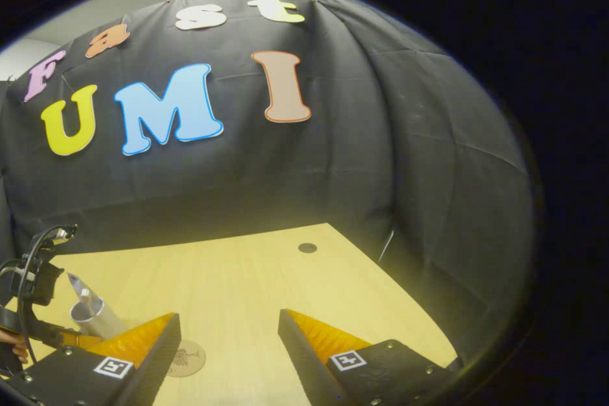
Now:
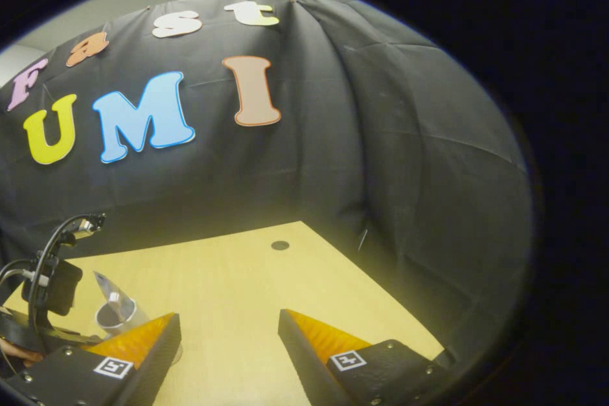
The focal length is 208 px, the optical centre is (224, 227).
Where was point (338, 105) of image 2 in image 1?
[368, 106]
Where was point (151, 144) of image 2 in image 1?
[176, 137]
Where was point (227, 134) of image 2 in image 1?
[256, 130]
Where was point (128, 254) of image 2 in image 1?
[147, 250]
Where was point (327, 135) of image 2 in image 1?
[357, 136]
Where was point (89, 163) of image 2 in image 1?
[109, 155]
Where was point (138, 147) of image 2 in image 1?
[162, 140]
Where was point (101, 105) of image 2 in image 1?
[123, 96]
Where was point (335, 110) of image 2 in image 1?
[365, 110]
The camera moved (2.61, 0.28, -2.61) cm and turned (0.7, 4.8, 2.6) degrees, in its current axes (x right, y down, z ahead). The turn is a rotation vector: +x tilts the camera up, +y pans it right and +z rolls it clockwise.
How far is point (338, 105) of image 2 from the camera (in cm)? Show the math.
Match in image 1: (368, 106)
Lens distortion: too large to triangulate
Depth ≈ 52.9 cm
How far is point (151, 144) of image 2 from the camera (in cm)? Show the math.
Match in image 1: (176, 137)
Lens distortion: too large to triangulate
Depth ≈ 60.8 cm
